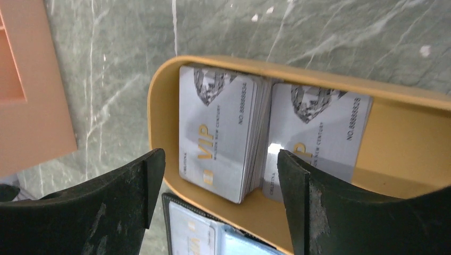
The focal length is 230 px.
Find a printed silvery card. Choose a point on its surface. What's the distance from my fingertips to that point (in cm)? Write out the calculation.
Where the fingertips would meet: at (220, 155), depth ≈ 14.9 cm
Printed silvery card: at (318, 114), depth ≈ 13.7 cm
Ahead = object depth - fingertip depth = 13.7 - 14.9 = -1.2 cm
Right of the fingertips ≈ 5.9 cm
Down from the fingertips ≈ -2.6 cm
Distance = sqrt(ahead^2 + right^2 + down^2) = sqrt((-1.2)^2 + 5.9^2 + (-2.6)^2) = 6.6 cm
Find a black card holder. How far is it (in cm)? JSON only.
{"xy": [166, 200], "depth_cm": 24.3}
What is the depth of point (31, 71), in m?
0.268
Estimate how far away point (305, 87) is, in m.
0.137
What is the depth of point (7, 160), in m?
0.263
